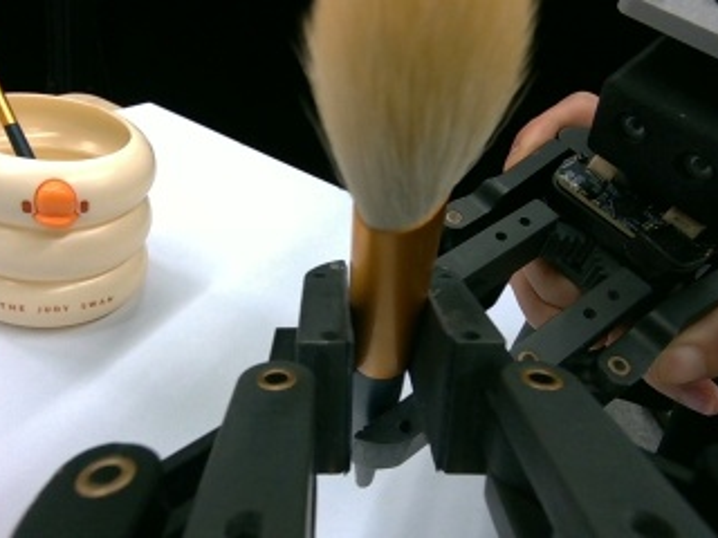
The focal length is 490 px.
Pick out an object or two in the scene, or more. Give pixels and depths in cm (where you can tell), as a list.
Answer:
- bristles (413, 101)
- makeup brush (393, 279): 7.9 cm
- cream ringed brush holder (39, 211): 20.6 cm

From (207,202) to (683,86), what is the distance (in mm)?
356

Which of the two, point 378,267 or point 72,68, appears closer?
point 378,267

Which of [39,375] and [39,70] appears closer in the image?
[39,375]

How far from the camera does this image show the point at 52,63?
3.911 ft

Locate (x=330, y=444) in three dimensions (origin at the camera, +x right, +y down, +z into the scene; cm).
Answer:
(-0.5, 2.8, 7.8)

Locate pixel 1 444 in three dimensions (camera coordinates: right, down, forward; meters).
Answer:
(-0.155, 0.076, 0.203)

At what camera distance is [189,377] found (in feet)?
0.860

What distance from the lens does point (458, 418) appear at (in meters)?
0.074

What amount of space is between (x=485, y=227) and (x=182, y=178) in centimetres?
34.4

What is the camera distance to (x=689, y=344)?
13.7 cm

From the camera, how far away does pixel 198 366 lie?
0.270 metres

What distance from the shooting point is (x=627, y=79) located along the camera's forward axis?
12.7cm

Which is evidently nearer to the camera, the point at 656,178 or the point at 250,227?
the point at 656,178

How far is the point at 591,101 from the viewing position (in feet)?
0.589

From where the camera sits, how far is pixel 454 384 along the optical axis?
7.3 centimetres

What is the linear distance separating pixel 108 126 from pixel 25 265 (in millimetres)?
91

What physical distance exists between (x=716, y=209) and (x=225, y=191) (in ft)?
1.226
